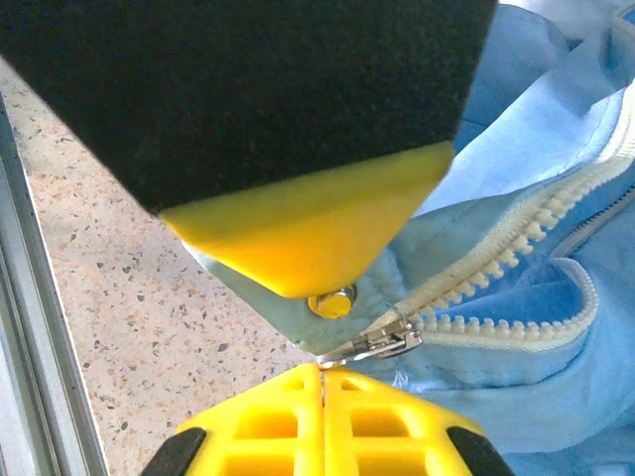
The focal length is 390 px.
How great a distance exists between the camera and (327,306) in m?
0.078

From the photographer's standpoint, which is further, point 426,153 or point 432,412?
point 432,412

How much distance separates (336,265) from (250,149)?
0.027m

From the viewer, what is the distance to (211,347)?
195mm

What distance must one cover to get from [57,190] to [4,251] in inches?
1.50

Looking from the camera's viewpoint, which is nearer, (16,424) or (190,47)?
(190,47)

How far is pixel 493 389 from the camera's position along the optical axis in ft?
0.370

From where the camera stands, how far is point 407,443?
0.195ft

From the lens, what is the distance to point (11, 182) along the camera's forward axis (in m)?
0.199

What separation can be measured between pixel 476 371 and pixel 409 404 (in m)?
0.048

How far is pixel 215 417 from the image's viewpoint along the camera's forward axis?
0.220 feet

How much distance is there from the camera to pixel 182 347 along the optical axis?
0.192 m

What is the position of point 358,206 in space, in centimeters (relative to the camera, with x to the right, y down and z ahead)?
(0.5, -0.4, 4.6)

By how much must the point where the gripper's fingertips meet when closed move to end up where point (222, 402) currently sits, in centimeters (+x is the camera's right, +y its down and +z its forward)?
(-4.8, 4.3, 9.5)

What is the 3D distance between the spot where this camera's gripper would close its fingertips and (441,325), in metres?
0.034

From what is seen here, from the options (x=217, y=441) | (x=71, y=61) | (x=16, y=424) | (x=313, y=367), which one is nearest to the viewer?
(x=71, y=61)

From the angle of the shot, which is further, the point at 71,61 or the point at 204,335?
the point at 204,335

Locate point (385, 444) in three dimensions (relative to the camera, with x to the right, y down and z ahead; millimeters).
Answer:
(10, 31, 59)

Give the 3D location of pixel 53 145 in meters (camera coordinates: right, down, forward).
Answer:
(-0.145, -0.053, 0.210)

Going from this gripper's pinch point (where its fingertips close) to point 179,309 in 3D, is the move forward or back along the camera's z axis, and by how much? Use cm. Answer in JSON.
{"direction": "forward", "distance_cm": 10.4}

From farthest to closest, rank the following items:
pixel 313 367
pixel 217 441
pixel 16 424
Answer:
pixel 16 424, pixel 313 367, pixel 217 441

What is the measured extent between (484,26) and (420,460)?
5.9 cm

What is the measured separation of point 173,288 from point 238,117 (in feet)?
0.588

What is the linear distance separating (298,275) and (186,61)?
3.4 centimetres

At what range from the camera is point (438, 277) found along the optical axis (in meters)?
0.087

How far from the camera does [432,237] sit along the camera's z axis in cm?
8.6

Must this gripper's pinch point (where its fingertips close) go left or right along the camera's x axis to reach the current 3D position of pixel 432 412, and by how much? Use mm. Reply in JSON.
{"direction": "right", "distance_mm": 19}
